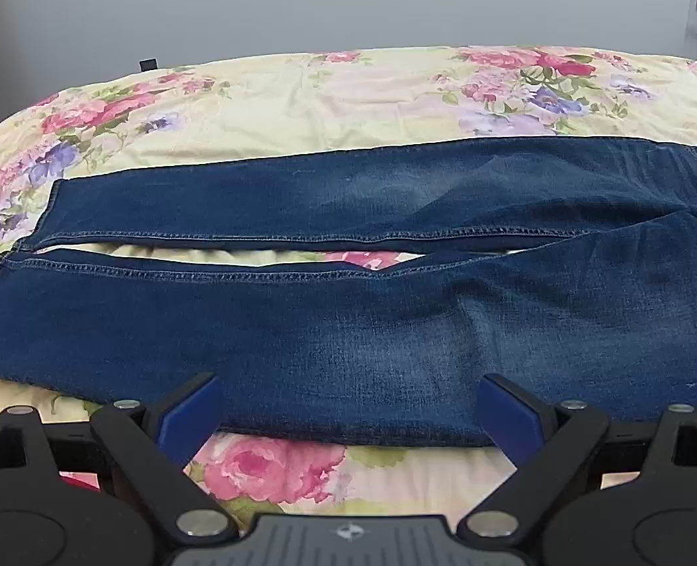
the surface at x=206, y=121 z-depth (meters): 0.745
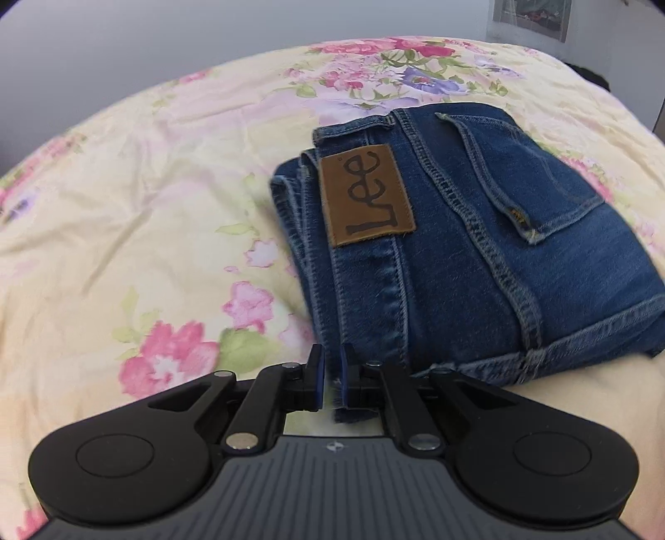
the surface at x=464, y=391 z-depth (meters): 0.087
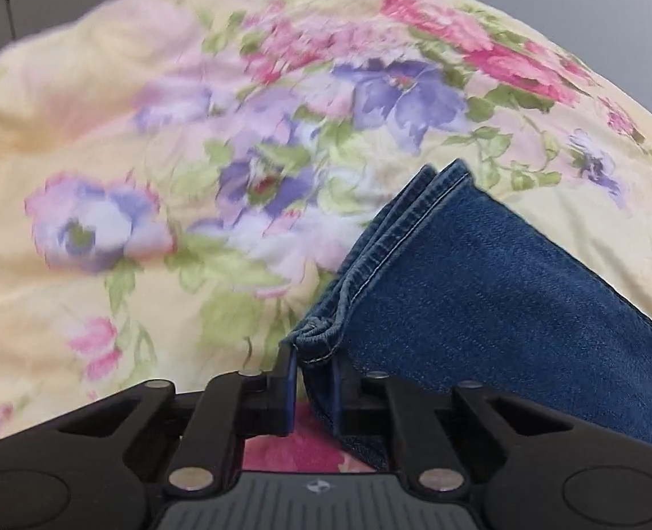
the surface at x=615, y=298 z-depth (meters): 0.241
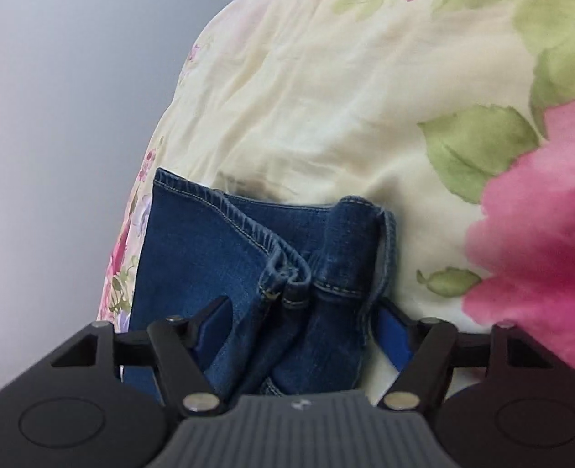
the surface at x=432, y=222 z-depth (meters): 0.126
